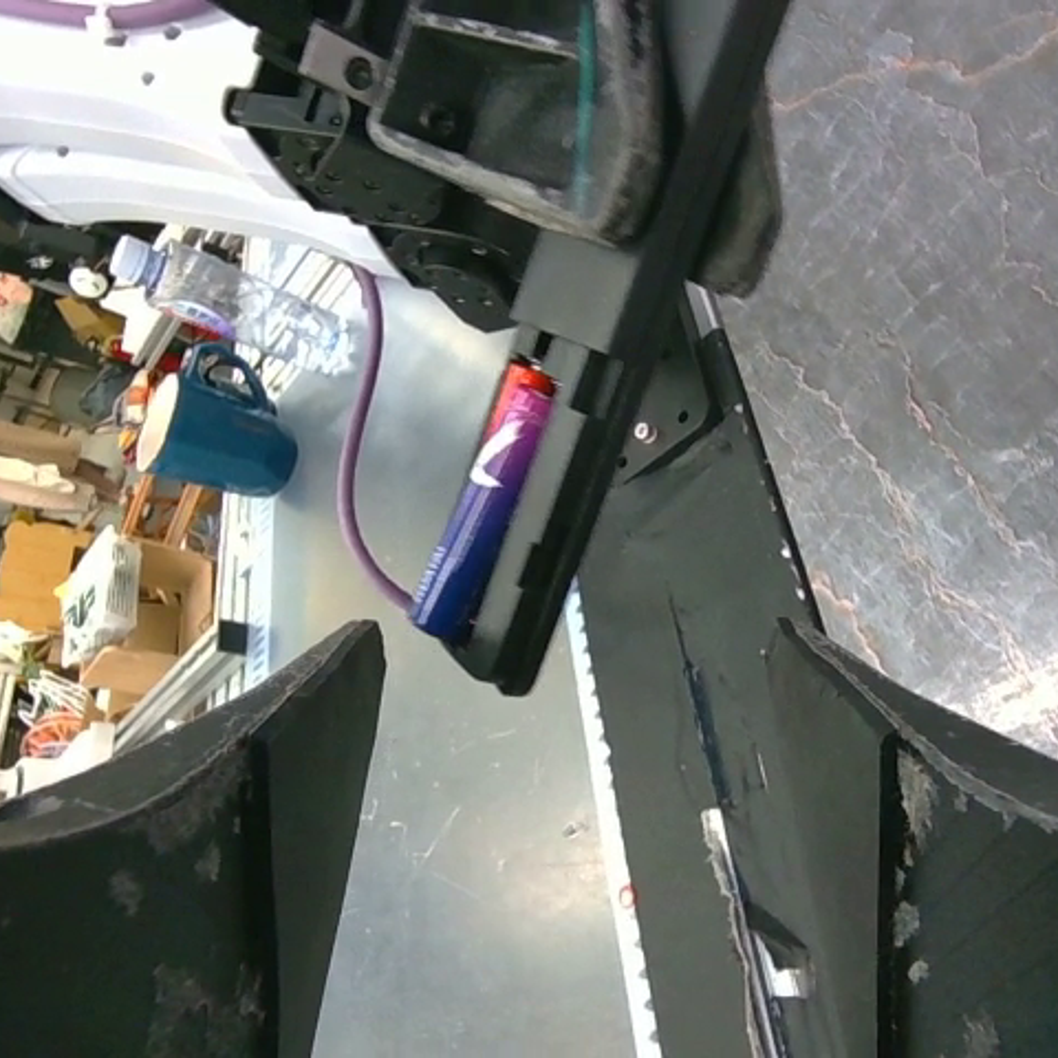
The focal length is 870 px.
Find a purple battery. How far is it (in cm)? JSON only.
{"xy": [463, 560], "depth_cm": 13.6}
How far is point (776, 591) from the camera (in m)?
0.343
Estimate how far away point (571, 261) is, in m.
0.132
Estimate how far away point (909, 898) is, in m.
0.087
